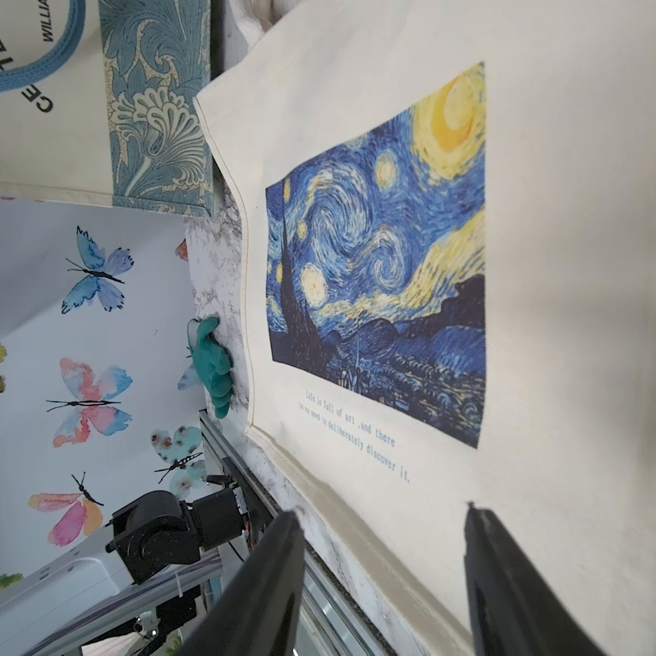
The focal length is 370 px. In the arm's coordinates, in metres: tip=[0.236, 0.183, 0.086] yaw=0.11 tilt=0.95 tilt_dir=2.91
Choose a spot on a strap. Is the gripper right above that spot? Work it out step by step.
Strap: pixel (12, 78)
Spot straight below the gripper: (537, 445)
Offset right in the picture ~ -0.372 m
Offset up in the picture ~ 0.195 m
Picture right, in the arm's axes = (cos(yaw), sin(yaw)) = (cos(0.11), sin(0.11)) = (0.994, 0.110)
Picture up, in the arm's axes = (-sin(yaw), cos(yaw)) = (-0.110, 0.994)
Move = offset right * picture right + offset up * picture up = -0.372 * (0.994, 0.110) + 0.195 * (-0.110, 0.994) = (-0.391, 0.153) m
Goal = tip + move = (0.236, 0.183) + (-0.391, 0.153) = (-0.155, 0.336) m
Distance to move = sqrt((-0.391)**2 + 0.153**2) = 0.420 m
Lined up (within 0.02 m)? 0.420 >= 0.02, so no
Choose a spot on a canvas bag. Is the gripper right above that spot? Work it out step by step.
Canvas bag: pixel (93, 138)
Spot straight below the gripper: (537, 445)
Offset right in the picture ~ -0.387 m
Offset up in the picture ~ 0.165 m
Picture right, in the arm's axes = (cos(yaw), sin(yaw)) = (cos(0.11), sin(0.11)) = (0.994, 0.110)
Picture up, in the arm's axes = (-sin(yaw), cos(yaw)) = (-0.110, 0.994)
Move = offset right * picture right + offset up * picture up = -0.387 * (0.994, 0.110) + 0.165 * (-0.110, 0.994) = (-0.403, 0.121) m
Goal = tip + move = (0.236, 0.183) + (-0.403, 0.121) = (-0.167, 0.304) m
Distance to move = sqrt((-0.403)**2 + 0.121**2) = 0.421 m
Lined up (within 0.02 m)? 0.421 >= 0.02, so no
